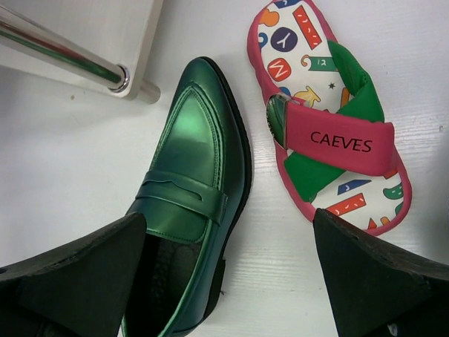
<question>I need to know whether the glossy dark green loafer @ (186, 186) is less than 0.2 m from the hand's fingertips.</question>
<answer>yes</answer>
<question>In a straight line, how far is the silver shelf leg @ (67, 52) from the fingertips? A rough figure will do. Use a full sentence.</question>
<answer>The separation between the fingertips and the silver shelf leg @ (67, 52) measures 0.21 m.</answer>
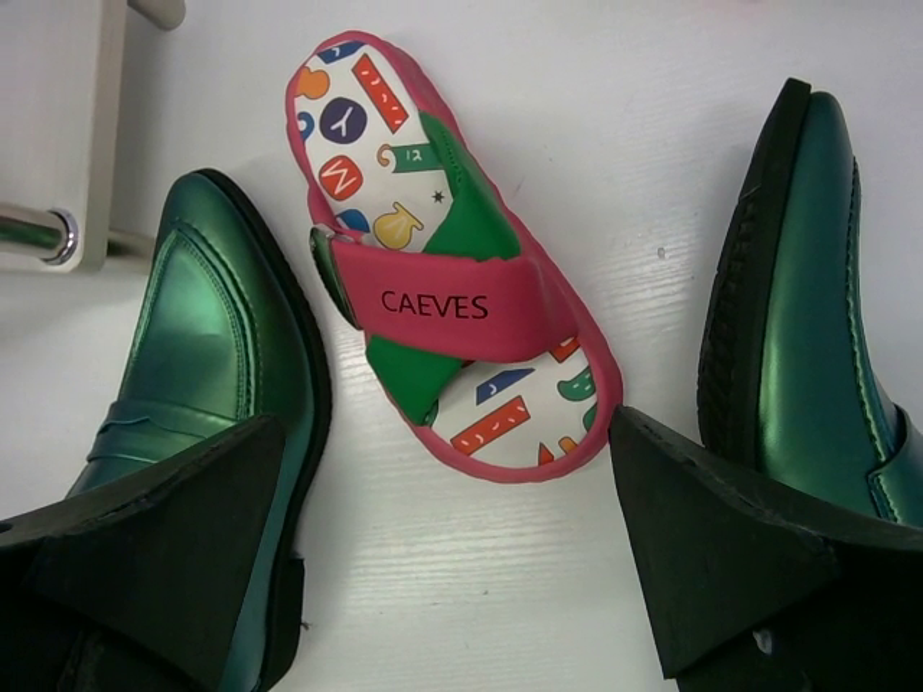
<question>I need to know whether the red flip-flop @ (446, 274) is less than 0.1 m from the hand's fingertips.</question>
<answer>yes</answer>
